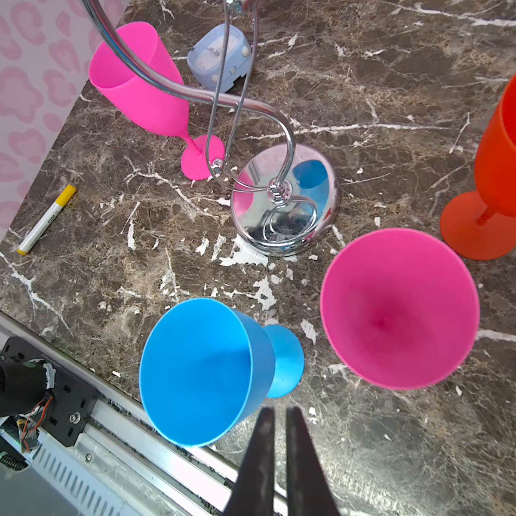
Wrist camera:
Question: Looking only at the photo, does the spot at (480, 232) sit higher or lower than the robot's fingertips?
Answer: higher

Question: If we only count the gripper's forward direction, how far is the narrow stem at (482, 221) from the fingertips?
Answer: 220 millimetres

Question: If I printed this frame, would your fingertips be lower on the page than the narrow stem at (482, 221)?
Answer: yes

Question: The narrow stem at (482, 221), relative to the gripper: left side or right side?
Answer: right

